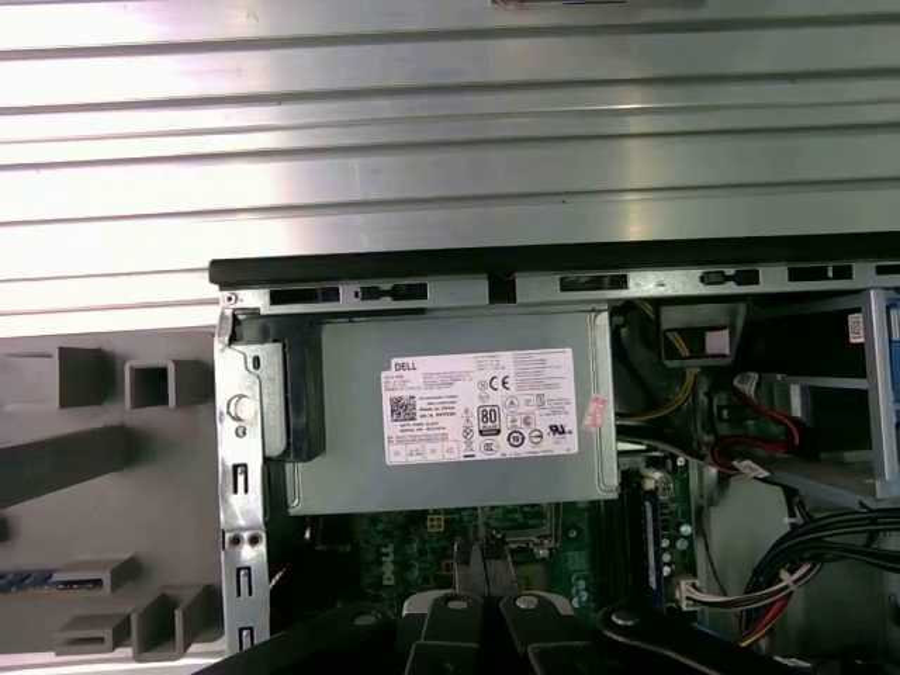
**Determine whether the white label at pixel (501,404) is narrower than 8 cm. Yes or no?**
Yes.

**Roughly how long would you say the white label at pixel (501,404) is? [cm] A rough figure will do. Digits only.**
8

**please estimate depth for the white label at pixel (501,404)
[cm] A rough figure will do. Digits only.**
22

